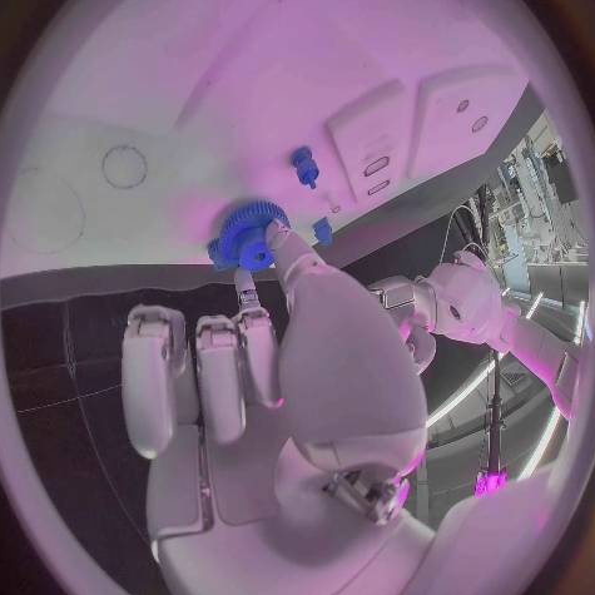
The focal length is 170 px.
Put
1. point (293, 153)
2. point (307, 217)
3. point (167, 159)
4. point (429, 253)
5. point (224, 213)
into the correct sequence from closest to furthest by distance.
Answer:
point (167, 159), point (293, 153), point (224, 213), point (307, 217), point (429, 253)

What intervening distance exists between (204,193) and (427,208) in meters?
0.452

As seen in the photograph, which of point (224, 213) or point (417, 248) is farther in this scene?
point (417, 248)

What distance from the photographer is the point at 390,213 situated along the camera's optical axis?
27.0cm

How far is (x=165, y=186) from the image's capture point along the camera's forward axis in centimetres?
7.2

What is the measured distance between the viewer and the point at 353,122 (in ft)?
0.263

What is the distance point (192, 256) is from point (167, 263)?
2.8cm

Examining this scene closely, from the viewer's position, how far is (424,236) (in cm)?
51.7

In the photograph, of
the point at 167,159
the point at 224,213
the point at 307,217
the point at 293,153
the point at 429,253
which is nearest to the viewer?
the point at 167,159

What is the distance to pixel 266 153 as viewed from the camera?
0.290 feet

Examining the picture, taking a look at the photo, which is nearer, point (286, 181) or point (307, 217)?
point (286, 181)

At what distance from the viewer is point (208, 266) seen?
0.190m

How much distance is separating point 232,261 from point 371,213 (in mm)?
216

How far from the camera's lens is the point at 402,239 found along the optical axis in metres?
0.549

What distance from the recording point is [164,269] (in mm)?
148

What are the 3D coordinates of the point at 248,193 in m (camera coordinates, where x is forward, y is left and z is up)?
(0.115, 0.036, 0.063)

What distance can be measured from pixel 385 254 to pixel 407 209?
324 mm

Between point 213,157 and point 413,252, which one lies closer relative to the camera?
point 213,157

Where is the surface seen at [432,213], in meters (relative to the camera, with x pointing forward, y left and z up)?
(0.377, -0.393, 0.194)

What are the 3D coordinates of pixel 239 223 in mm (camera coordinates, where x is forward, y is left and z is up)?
(117, 43, 44)

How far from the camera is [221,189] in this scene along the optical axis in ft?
0.325

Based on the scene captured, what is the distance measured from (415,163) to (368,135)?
0.083m

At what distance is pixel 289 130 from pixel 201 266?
0.521 ft
